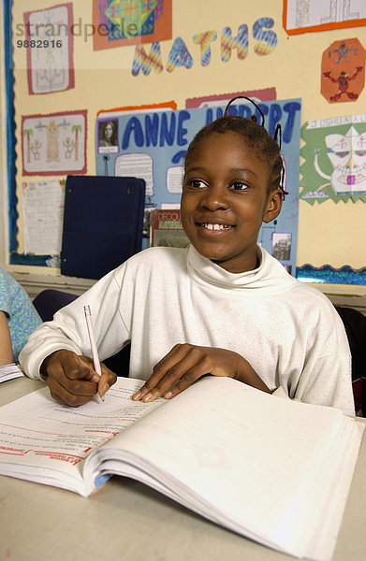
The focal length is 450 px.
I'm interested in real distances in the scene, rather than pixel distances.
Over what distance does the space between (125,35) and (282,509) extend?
1789 millimetres

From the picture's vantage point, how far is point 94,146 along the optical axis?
184 cm

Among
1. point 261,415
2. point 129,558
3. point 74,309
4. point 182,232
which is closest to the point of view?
point 129,558

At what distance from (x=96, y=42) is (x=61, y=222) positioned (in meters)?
0.75

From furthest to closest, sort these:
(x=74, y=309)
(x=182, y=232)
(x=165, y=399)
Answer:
(x=182, y=232)
(x=74, y=309)
(x=165, y=399)

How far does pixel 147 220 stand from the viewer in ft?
5.76

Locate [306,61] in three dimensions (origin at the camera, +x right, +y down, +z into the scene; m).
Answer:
(0.40, -0.71, 1.44)

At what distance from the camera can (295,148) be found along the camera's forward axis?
1.47 meters

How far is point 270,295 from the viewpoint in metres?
0.86

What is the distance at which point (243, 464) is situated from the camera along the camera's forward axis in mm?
411

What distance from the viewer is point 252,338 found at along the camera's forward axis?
86cm

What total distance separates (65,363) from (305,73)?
49.3 inches

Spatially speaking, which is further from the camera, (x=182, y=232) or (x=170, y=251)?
(x=182, y=232)

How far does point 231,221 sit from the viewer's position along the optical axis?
0.83 metres

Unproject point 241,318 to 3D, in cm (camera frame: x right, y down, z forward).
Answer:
(11, 7, 87)

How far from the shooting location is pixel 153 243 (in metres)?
1.74

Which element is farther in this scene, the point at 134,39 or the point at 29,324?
the point at 134,39

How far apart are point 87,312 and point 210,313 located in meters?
0.32

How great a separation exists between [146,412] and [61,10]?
1.87m

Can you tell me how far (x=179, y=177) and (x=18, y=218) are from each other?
86cm

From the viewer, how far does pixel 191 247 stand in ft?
3.16

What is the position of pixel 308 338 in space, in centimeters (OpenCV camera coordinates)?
(23, 11, 82)

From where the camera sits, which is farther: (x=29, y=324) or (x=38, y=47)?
(x=38, y=47)
